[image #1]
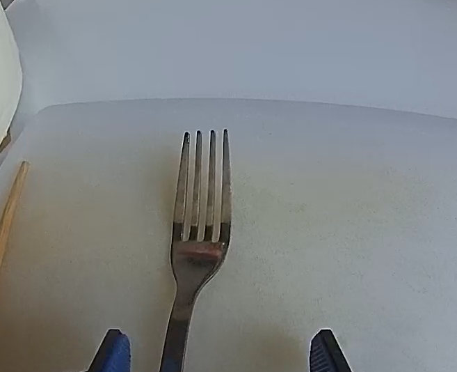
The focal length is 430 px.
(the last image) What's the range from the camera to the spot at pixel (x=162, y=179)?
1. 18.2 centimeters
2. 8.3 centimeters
1
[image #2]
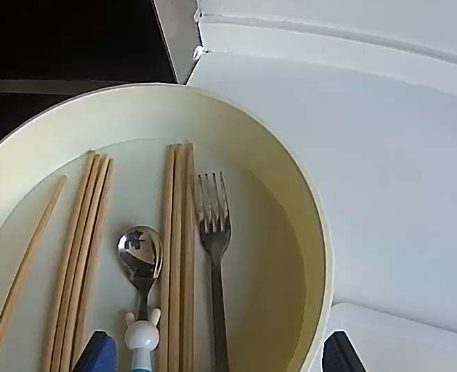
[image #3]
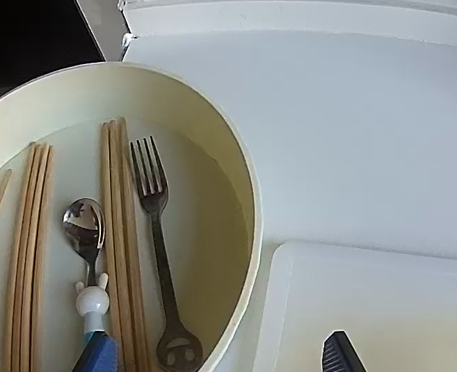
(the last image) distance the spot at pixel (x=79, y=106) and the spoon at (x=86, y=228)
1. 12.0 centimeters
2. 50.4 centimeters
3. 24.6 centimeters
1
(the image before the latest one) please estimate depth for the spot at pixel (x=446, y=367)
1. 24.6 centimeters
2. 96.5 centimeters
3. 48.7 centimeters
1
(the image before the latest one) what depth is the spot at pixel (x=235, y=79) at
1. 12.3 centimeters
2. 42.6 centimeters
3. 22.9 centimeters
2
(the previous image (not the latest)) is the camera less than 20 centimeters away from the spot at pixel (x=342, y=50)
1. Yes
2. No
2
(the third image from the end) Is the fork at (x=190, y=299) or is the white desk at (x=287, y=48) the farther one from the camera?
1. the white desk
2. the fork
1
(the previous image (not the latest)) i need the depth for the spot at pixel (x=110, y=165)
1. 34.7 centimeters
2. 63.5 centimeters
1
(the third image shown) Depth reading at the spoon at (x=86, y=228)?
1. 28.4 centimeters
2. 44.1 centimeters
1
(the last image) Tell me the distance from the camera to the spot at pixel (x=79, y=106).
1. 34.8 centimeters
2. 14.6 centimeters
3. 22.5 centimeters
1
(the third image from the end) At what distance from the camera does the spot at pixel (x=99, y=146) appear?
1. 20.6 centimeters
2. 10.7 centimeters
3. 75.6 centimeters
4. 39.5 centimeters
1
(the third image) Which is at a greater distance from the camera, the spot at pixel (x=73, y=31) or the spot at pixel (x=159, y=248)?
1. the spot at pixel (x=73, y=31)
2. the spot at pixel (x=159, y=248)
1
